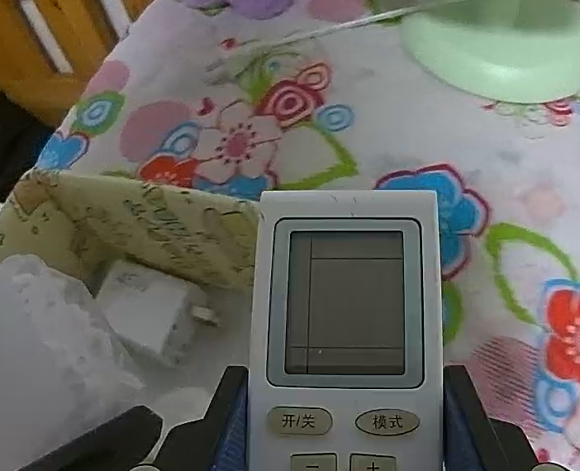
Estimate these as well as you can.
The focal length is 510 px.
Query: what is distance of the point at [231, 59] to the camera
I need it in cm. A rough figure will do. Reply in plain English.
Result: Roughly 42 centimetres from the viewpoint.
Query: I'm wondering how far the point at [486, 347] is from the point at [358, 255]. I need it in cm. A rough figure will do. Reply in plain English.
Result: They're about 18 centimetres apart.
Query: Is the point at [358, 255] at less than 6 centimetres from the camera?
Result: Nope
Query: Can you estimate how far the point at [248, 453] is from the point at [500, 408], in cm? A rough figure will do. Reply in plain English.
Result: Roughly 19 centimetres.
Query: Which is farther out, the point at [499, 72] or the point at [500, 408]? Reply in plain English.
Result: Looks like the point at [499, 72].
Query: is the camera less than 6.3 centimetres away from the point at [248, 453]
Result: Nope
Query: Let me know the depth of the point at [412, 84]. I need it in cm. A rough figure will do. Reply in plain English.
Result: Somewhere near 37 centimetres.
